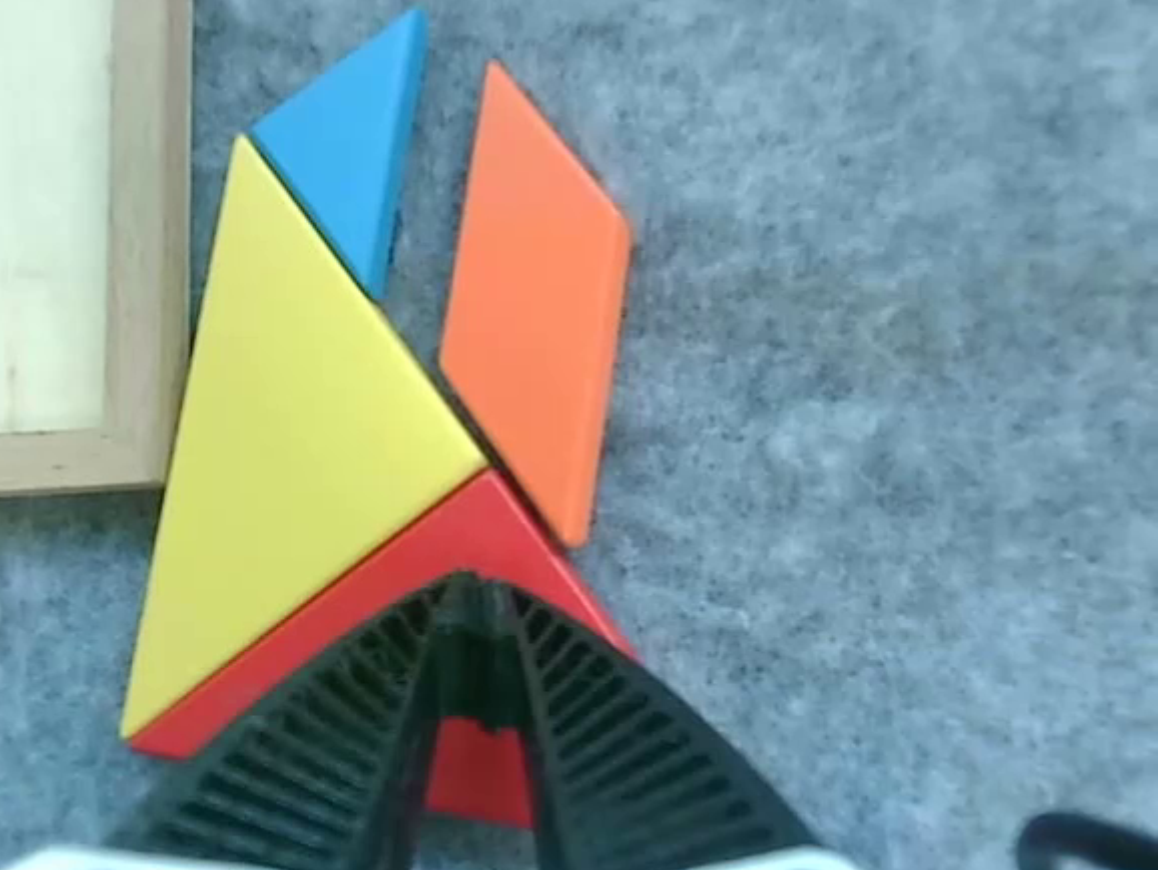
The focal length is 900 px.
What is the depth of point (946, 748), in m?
0.124
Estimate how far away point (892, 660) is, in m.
0.126
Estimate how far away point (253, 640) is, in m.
0.132
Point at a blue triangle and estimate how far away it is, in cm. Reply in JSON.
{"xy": [337, 141], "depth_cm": 13.9}
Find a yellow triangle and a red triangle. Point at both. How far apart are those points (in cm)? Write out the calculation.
Yellow triangle: at (319, 438), depth ≈ 13.4 cm
Red triangle: at (479, 528), depth ≈ 12.8 cm
Offset across the image ≈ 2.7 cm
Depth offset = 13.4 - 12.8 = 0.6 cm
Straight-line distance = √(offset across the image² + depth offset²) = √(2.7² + 0.6²) = 2.8 cm
